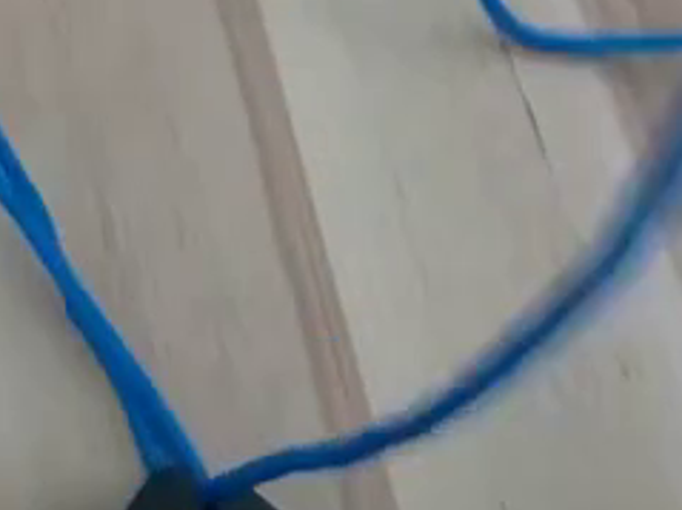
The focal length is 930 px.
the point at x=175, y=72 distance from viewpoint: 125 millimeters
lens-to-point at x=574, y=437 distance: 130 millimeters
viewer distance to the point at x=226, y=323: 117 millimeters
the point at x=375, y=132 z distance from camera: 133 millimeters
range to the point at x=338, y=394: 119 millimeters
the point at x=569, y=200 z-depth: 140 millimeters
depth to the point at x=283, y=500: 113 millimeters
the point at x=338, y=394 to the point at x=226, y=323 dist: 17 millimeters
